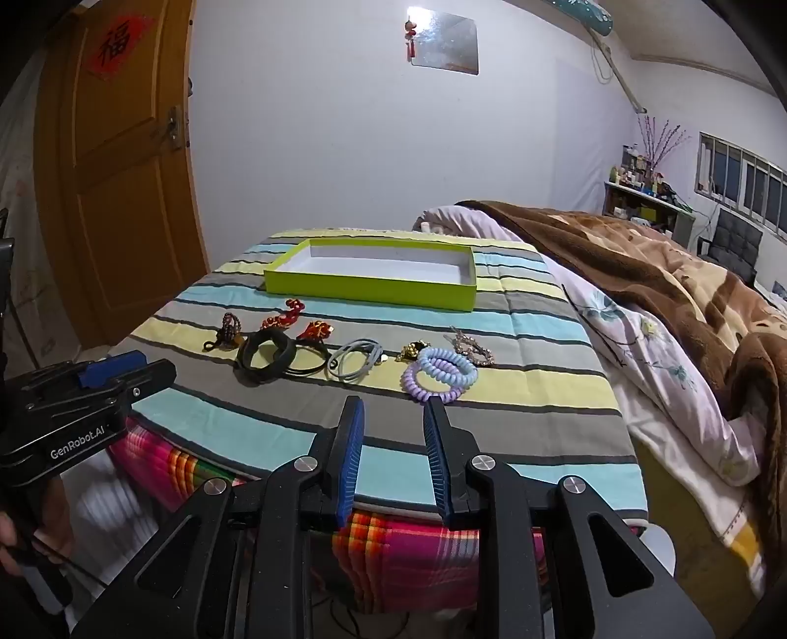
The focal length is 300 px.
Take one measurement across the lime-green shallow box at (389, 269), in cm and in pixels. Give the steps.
Real span: about 29.6 cm
Endpoints: (274, 260), (475, 277)
Apparent span = sqrt((475 - 274)^2 + (277 - 260)^2) = 202 px
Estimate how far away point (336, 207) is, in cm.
140.5
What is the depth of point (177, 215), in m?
0.90
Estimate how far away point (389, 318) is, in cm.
34.2
